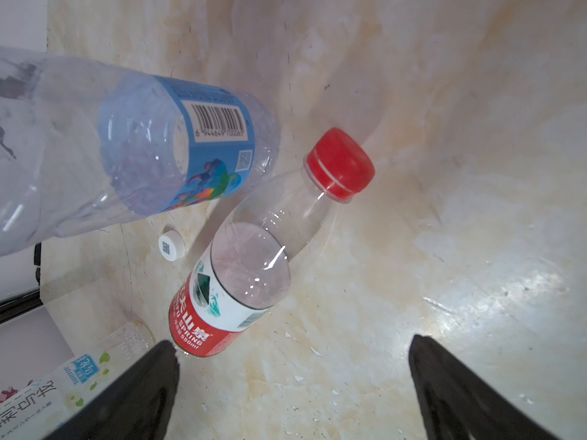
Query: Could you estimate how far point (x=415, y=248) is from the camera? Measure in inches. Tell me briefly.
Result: The camera sees point (x=415, y=248) at a depth of 5.9 inches.
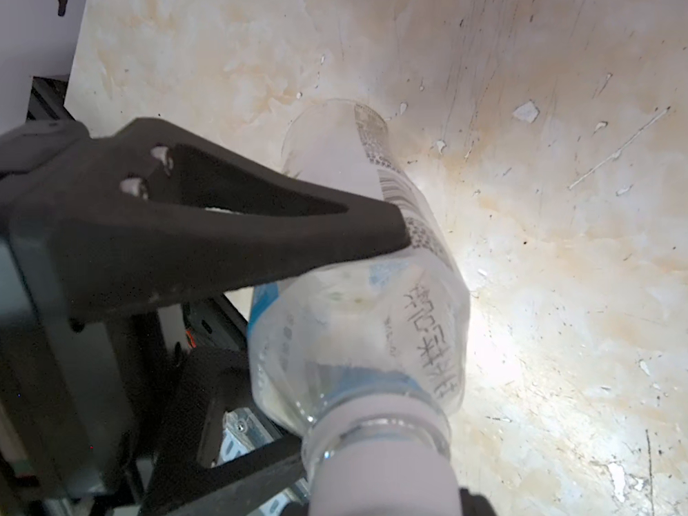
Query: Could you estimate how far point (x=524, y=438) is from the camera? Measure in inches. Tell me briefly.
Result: The camera sees point (x=524, y=438) at a depth of 11.1 inches.
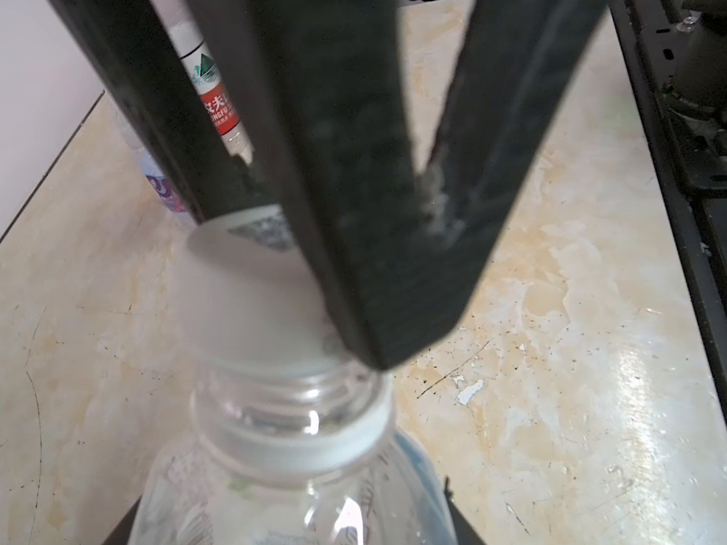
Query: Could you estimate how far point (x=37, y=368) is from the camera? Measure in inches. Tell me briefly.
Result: The camera sees point (x=37, y=368) at a depth of 13.8 inches.
